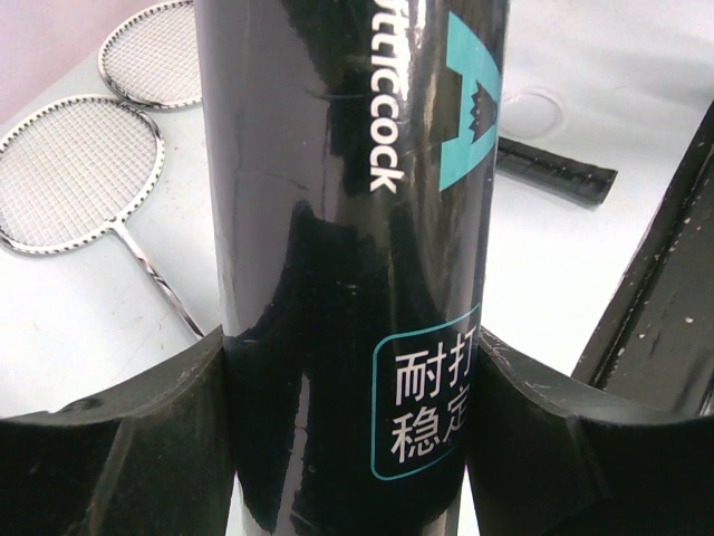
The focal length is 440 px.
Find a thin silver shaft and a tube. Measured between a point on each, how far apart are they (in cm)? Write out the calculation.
Thin silver shaft: pixel (117, 228), depth ≈ 43.6 cm
Tube: pixel (350, 108), depth ≈ 7.1 cm
Gap across the image ≈ 24.4 cm
Depth gap = 43.6 - 7.1 = 36.5 cm
Total distance = √(gap across the image² + depth gap²) = √(24.4² + 36.5²) = 43.9 cm
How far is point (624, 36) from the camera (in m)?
0.471
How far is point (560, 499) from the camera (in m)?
0.068
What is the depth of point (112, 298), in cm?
40.5
